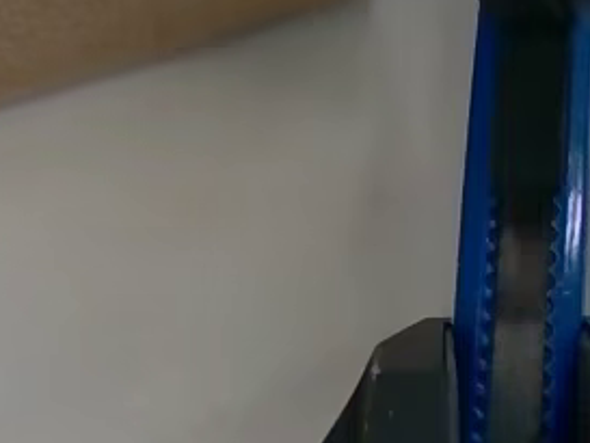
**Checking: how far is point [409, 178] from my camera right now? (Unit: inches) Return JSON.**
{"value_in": 4.7}

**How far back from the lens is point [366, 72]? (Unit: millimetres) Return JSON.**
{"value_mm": 126}

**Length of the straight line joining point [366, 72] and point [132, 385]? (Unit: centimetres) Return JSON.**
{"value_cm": 5.5}

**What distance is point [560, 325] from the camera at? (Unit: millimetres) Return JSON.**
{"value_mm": 89}

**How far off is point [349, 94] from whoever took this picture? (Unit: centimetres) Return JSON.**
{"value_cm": 12.6}

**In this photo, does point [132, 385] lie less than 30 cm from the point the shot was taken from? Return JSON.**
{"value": true}

